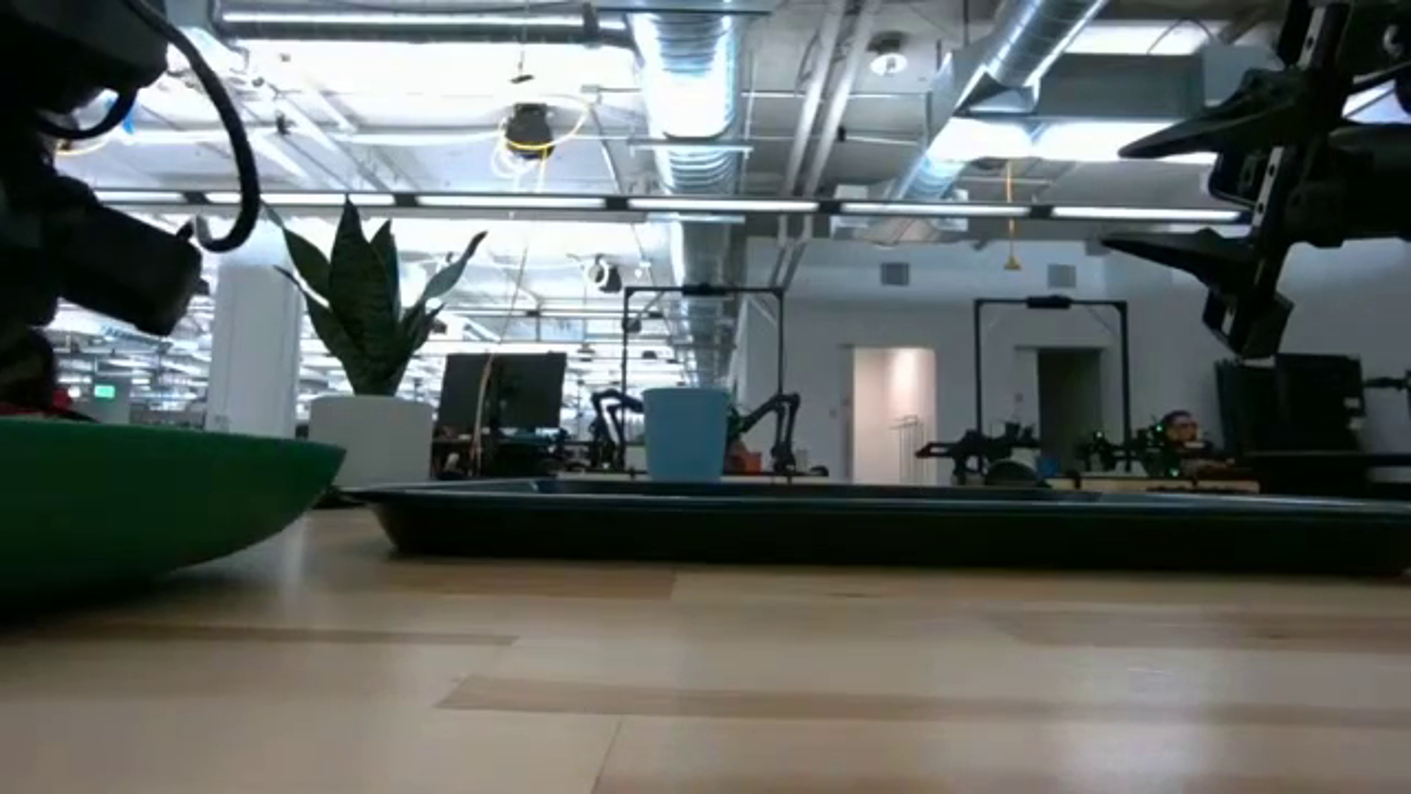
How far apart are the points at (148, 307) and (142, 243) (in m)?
0.029
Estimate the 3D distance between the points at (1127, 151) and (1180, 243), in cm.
7.0
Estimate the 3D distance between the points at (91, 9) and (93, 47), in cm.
1.3
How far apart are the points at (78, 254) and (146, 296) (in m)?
0.028
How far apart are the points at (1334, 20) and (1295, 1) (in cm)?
2.3
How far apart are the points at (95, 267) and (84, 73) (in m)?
0.077
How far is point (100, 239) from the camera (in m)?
0.307
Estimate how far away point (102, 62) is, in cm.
28.4
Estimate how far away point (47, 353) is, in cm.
34.6
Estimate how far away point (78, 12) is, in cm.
26.8
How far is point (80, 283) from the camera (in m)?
0.316
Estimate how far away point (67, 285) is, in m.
0.319
